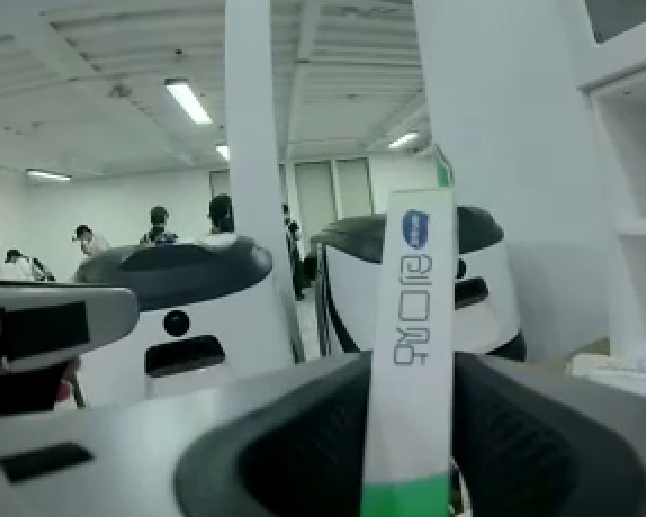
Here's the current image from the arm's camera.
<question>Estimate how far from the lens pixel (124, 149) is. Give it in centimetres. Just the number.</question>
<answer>475.2</answer>
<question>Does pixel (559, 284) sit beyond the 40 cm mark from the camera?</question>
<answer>yes</answer>
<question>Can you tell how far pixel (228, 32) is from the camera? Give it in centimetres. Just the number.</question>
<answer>143.4</answer>
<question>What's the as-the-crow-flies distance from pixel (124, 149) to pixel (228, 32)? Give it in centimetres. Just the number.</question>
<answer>415.7</answer>
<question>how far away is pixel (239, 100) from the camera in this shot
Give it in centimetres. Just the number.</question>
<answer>149.2</answer>
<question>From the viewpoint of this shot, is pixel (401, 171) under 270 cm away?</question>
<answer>no</answer>
